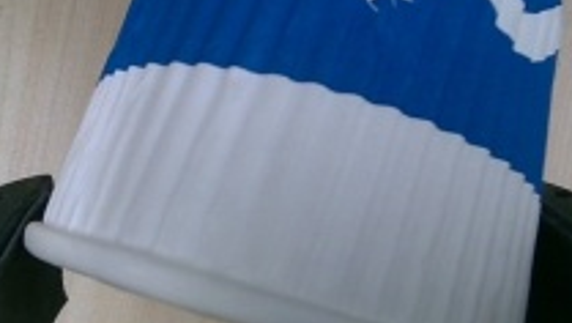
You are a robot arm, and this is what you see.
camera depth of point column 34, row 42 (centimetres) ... 18.4
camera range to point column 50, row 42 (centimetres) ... 18.5
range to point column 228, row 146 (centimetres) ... 5.3
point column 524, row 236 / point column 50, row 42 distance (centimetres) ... 16.4
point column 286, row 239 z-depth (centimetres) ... 5.1
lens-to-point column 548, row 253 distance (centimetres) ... 7.7
